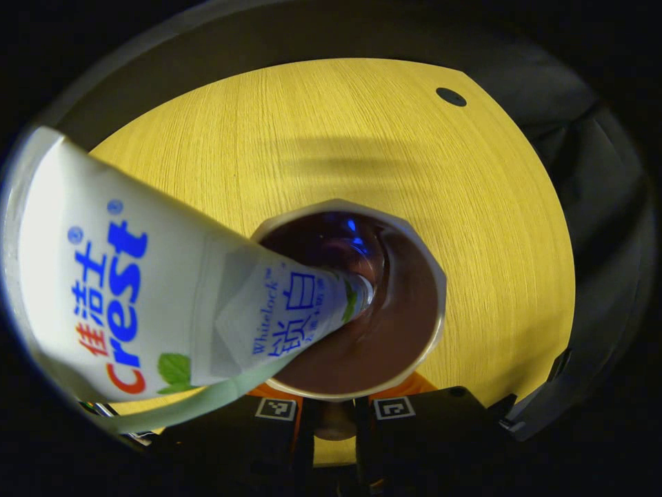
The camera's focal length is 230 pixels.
Operator: If you measured straight from pixel (x=184, y=119) to pixel (x=360, y=131) with a ruler, what would you get in millimetres?
Robot: 242 mm.
Operator: What's the camera's distance to pixel (x=470, y=230) in millimetres?
Robot: 222 mm.
Operator: Distance of pixel (x=474, y=235) relative to pixel (x=474, y=350) in millimetres?
Robot: 156 mm.
Operator: How far from the camera would you say pixel (x=474, y=350) is in millimetres?
Robot: 190 mm.
